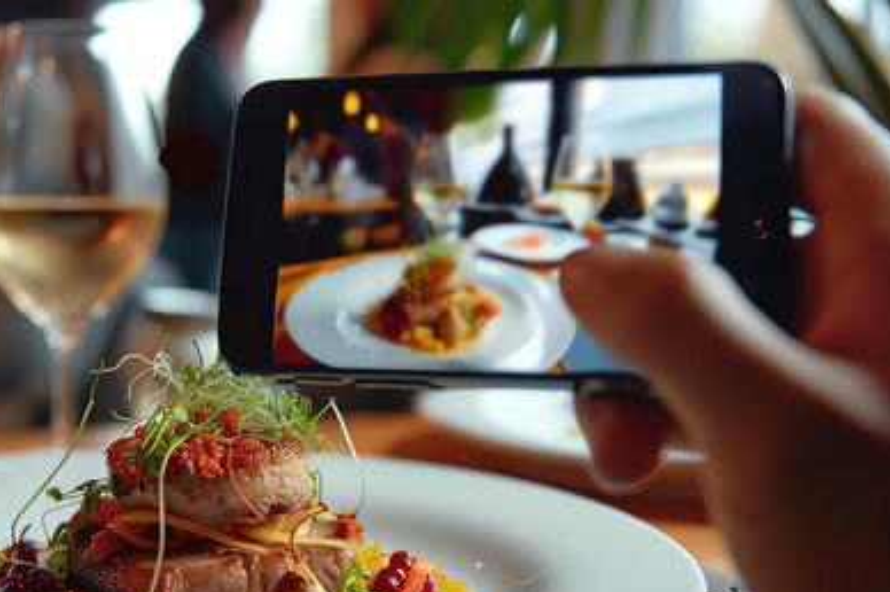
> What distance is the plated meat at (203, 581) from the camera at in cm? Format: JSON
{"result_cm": 56}
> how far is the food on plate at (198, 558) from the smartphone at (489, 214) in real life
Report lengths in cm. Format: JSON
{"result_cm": 13}
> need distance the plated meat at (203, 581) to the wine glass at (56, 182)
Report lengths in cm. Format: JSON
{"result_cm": 22}
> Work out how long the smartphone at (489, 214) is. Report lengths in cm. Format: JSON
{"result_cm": 16}
